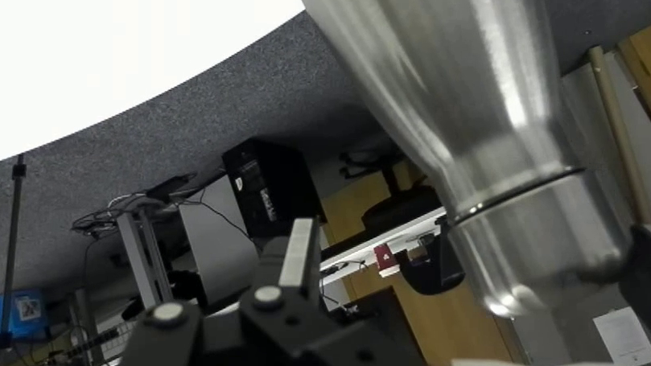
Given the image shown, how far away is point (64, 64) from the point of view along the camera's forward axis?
1.289ft

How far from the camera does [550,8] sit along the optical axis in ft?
8.02

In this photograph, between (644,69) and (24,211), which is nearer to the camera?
(24,211)

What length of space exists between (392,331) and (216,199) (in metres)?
1.19

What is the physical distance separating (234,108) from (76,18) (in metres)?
1.93

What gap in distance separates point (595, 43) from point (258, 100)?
208.4cm

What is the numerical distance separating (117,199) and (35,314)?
4.681ft

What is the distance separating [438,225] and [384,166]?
1294 mm

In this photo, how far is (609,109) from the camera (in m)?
3.16

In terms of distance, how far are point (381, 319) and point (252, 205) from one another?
79.0cm

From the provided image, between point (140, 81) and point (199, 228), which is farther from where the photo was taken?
point (199, 228)

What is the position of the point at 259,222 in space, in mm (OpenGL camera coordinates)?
(-302, -183, -2571)

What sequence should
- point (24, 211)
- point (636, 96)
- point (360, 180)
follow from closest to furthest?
1. point (24, 211)
2. point (636, 96)
3. point (360, 180)

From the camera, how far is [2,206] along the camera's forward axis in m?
2.31

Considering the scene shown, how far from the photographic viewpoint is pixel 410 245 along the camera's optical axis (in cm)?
247.1

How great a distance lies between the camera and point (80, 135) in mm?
2019

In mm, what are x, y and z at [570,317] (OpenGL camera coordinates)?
(1389, -762, -3064)

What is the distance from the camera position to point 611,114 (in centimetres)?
315.6

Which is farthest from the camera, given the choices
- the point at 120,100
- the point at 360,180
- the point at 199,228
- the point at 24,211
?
the point at 360,180

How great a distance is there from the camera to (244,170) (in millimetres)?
2595

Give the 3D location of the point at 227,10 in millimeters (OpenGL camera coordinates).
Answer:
(-70, 124, -401)

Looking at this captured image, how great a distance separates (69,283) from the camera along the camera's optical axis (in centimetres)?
387.0

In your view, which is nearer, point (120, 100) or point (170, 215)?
point (120, 100)
